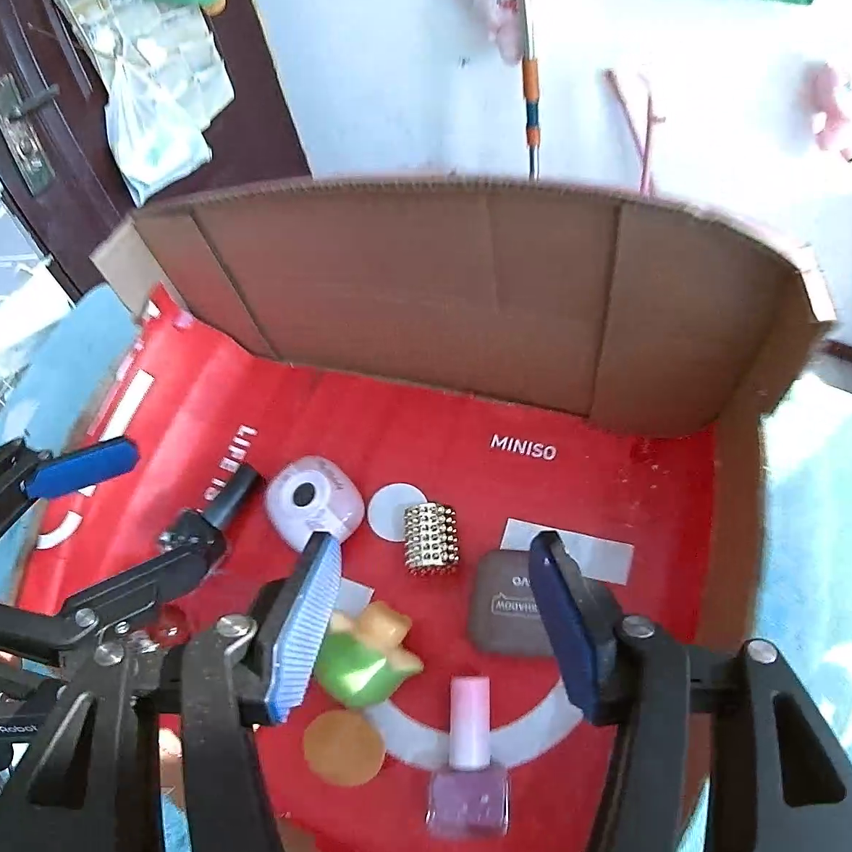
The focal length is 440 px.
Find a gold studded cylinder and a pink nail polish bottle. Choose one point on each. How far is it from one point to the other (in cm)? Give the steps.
Gold studded cylinder: at (429, 525), depth ≈ 19.9 cm
Pink nail polish bottle: at (469, 793), depth ≈ 13.4 cm
Offset in the image plane ≈ 10.4 cm
Depth offset = 19.9 - 13.4 = 6.5 cm
Total distance = √(offset in the image plane² + depth offset²) = √(10.4² + 6.5²) = 12.3 cm
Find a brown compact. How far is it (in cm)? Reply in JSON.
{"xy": [505, 623], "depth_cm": 17.4}
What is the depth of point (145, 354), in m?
0.256
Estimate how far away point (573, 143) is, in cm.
87.8
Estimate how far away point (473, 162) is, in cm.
102.7
